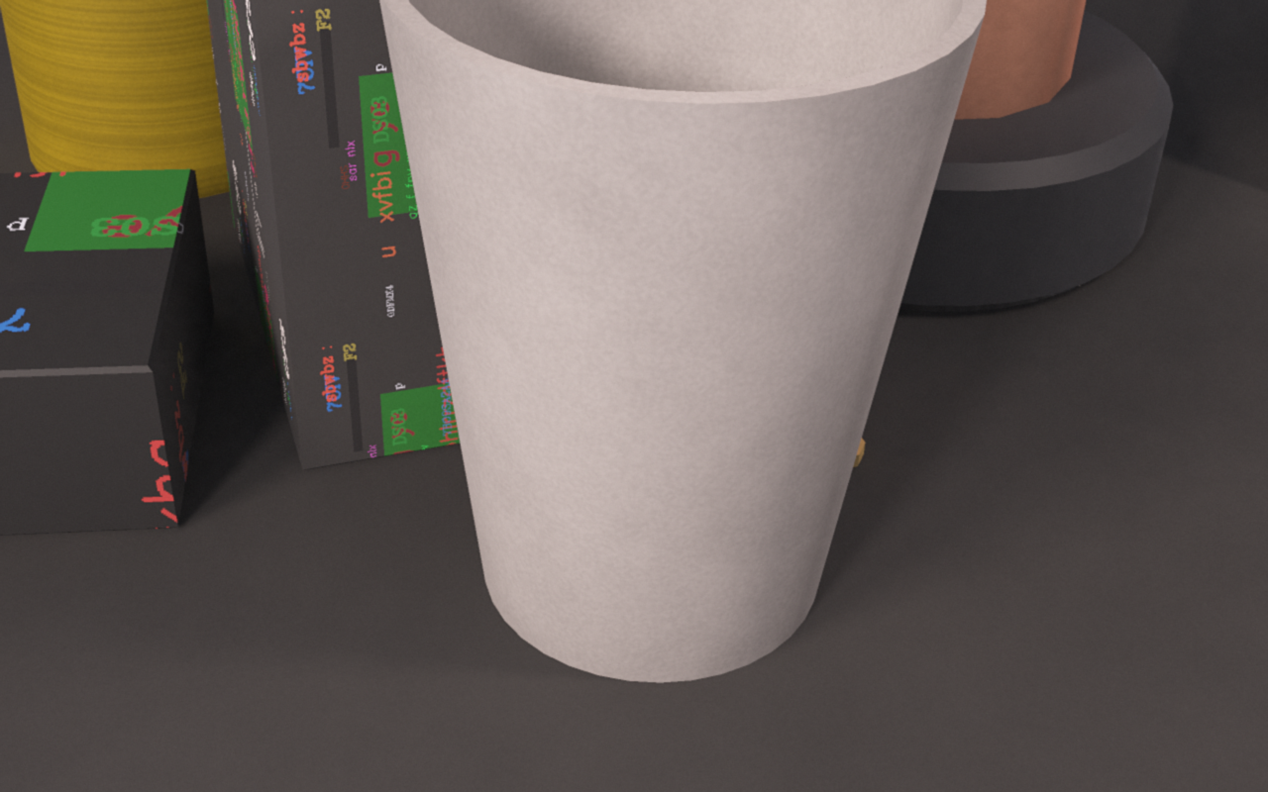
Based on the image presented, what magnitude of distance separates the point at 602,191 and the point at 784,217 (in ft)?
0.074

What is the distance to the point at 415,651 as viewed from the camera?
0.268m

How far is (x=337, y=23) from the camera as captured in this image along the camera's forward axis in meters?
0.258

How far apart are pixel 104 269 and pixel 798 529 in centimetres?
13.1

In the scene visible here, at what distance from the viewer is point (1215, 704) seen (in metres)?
0.265

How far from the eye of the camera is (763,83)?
269 millimetres

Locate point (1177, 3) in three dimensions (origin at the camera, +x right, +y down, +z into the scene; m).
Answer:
(0.160, -0.115, 0.496)

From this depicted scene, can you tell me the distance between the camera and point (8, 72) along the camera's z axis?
433 mm

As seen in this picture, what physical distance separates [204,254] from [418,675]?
0.368 feet

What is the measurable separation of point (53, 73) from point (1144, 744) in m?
0.262

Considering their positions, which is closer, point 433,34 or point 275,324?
point 433,34

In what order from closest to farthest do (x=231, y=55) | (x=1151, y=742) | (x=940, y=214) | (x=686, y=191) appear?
(x=686, y=191) → (x=1151, y=742) → (x=231, y=55) → (x=940, y=214)

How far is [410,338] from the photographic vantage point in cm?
29.5

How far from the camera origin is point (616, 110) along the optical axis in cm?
19.5

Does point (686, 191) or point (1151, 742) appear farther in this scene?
point (1151, 742)

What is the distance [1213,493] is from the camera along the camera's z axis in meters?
0.308

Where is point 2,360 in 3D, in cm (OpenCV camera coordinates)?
(-10.1, -0.6, 27.1)
